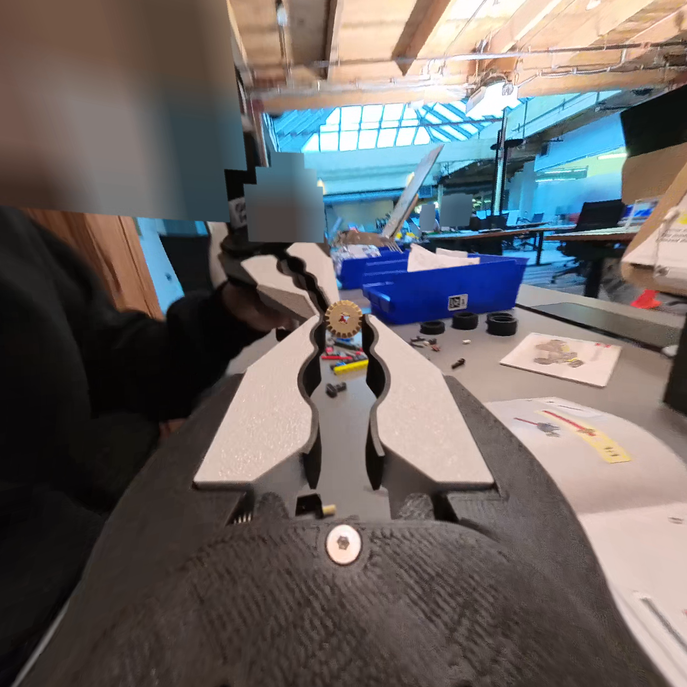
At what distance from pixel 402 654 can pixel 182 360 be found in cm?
35.5

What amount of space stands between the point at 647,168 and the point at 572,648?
2.290m

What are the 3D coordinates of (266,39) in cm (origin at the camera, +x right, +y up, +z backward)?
(-100.8, 396.9, -376.8)

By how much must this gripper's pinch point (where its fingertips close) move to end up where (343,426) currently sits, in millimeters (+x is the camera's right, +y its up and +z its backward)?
(0, -96, -129)

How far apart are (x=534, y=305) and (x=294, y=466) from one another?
0.707 meters

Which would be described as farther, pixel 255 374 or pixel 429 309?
pixel 429 309

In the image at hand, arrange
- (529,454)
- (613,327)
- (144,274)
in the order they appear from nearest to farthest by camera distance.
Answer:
(529,454), (613,327), (144,274)

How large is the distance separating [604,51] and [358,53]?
3.588m

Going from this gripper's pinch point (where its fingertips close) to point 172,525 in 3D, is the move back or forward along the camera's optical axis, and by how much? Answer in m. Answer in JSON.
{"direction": "back", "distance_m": 0.097}

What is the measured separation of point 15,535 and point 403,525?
0.818 ft

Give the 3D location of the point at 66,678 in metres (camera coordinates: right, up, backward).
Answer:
(-0.036, -0.044, -0.038)

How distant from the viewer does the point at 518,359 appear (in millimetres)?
384

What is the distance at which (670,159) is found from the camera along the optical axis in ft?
4.495

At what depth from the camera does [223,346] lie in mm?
338

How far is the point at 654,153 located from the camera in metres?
1.418

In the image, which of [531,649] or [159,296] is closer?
[531,649]

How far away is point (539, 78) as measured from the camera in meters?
4.434

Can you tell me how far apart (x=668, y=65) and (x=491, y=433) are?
7.903 m

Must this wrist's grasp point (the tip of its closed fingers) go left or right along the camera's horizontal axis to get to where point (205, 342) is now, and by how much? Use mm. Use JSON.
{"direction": "left", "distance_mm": 155}

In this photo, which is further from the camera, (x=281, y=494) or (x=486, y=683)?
(x=281, y=494)

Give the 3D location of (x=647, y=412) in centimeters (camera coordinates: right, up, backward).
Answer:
(27.8, -6.3, -26.3)

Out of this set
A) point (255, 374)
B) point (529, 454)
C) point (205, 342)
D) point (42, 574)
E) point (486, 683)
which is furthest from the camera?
point (205, 342)

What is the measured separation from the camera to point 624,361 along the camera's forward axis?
354mm

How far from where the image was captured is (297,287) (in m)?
0.198

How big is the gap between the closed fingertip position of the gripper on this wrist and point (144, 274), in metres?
0.908

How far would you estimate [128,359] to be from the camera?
1.100ft

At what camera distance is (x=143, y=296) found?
0.819 m
